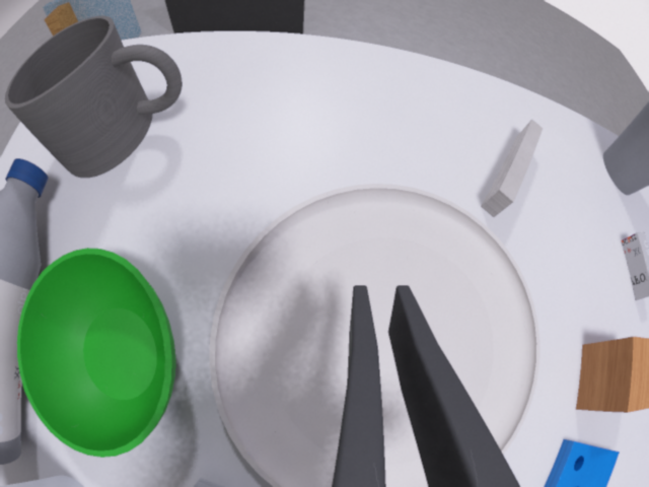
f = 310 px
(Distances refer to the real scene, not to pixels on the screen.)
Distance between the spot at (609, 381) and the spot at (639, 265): 125 mm
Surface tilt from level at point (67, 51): 90°
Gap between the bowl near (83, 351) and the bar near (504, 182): 185 mm
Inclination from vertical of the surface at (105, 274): 28°
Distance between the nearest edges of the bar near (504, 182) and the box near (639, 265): 128 mm
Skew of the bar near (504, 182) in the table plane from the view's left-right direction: 51°
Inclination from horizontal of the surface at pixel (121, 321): 0°
